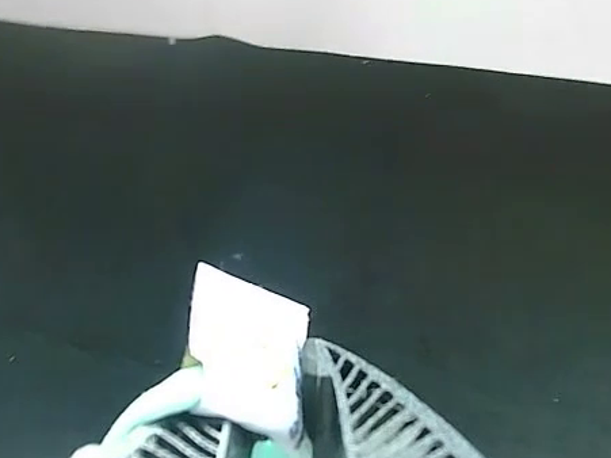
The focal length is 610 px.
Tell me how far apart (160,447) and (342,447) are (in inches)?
1.13

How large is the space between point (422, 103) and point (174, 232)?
224 millimetres

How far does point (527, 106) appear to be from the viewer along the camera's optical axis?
0.48m

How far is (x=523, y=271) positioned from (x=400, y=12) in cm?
23.7

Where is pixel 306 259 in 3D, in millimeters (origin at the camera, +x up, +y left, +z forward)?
(-22, -1, 440)

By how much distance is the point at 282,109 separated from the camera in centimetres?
53.1

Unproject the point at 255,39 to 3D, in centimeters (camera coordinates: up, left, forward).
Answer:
(17.5, 4.6, 58.1)

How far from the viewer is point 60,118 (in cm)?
57.8

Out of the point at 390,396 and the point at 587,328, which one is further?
the point at 587,328

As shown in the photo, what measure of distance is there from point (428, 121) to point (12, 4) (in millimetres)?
452

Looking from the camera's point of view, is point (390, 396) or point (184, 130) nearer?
point (390, 396)

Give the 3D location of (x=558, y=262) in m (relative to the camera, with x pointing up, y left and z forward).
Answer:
(-0.022, -0.167, 0.401)

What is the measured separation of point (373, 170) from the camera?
475 mm

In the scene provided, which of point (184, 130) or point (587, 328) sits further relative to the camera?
point (184, 130)

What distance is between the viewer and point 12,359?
0.44m

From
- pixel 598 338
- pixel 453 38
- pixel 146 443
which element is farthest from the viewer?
pixel 453 38

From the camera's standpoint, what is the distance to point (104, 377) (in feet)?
1.37

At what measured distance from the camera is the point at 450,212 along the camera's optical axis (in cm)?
44.0

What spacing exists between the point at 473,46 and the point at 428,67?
0.04 meters

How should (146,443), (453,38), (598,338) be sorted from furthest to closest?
(453,38) > (598,338) > (146,443)

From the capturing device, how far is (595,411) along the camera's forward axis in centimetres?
34.4

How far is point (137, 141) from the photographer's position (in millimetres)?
542

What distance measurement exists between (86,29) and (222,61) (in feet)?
0.54
